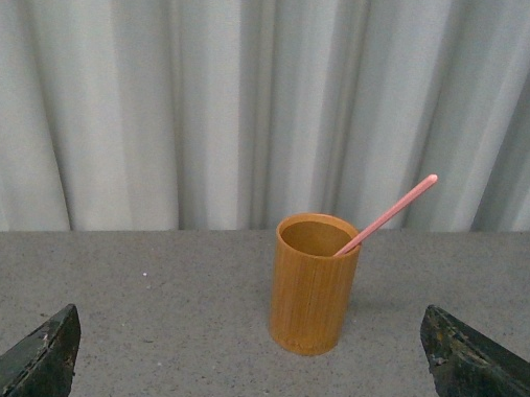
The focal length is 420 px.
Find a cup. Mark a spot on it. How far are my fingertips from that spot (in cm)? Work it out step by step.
Where the fingertips would meet: at (241, 315), depth: about 10.0 cm
Cup: at (310, 279), depth: about 38.6 cm
Forward = object depth - fingertip depth = 38.6 - 10.0 = 28.6 cm
Right of the fingertips: about 8.7 cm
Down from the fingertips: about 3.1 cm
Straight-line distance = sqrt(forward^2 + right^2 + down^2) = sqrt(28.6^2 + 8.7^2 + 3.1^2) = 30.1 cm
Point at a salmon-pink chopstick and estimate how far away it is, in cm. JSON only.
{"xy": [432, 180], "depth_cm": 32.6}
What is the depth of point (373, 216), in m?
0.660
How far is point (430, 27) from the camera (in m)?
0.509
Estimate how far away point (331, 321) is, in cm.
41.7
